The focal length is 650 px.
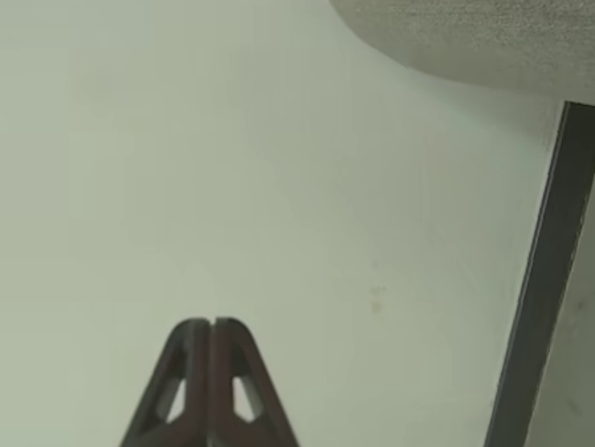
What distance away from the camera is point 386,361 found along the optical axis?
672 millimetres

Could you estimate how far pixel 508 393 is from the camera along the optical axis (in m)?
0.72

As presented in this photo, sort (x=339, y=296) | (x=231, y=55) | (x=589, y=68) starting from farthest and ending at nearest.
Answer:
1. (x=339, y=296)
2. (x=231, y=55)
3. (x=589, y=68)

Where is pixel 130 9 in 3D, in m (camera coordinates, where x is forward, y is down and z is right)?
(0.512, -0.160, -0.128)

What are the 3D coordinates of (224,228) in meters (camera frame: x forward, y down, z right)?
(0.587, 0.005, -0.066)

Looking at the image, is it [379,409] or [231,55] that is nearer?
[231,55]

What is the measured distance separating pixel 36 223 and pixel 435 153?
356 millimetres

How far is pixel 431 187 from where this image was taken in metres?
0.62

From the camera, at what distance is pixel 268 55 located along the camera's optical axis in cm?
54.8

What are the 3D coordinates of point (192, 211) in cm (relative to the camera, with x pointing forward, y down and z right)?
(57.4, -1.0, -9.3)

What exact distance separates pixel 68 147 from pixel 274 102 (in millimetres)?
174

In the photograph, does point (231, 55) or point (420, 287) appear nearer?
point (231, 55)

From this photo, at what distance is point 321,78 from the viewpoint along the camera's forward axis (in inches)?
22.18

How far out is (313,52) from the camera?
55.5 cm

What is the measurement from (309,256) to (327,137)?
0.11 meters

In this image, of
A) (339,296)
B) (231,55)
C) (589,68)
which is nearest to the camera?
(589,68)

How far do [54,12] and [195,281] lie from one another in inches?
9.75

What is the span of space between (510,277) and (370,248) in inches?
6.12

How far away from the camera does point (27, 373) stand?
587mm

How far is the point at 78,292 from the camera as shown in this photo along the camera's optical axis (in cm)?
57.4

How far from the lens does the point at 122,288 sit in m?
0.58

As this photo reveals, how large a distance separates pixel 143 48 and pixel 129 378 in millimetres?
302

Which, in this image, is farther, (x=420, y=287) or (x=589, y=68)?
(x=420, y=287)
